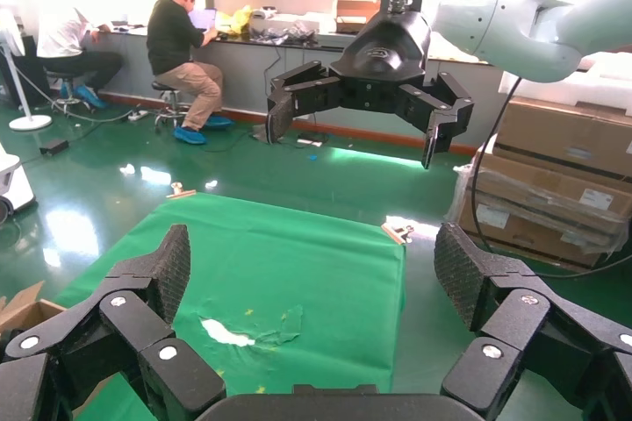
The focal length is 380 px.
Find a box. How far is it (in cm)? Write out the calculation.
Pixel: (597, 145)
Edge pixels: (575, 176), (596, 106)
Size in the image = √((596 − 575)² + (176 − 106)²) = 73 px
Actual size ≈ 31.0 cm
Distance = focal length × actual size ÷ size in the image = 380 × 31.0 ÷ 73 = 161.4 cm
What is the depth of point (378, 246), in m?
0.834
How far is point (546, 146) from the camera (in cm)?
168.3
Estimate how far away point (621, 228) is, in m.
1.690
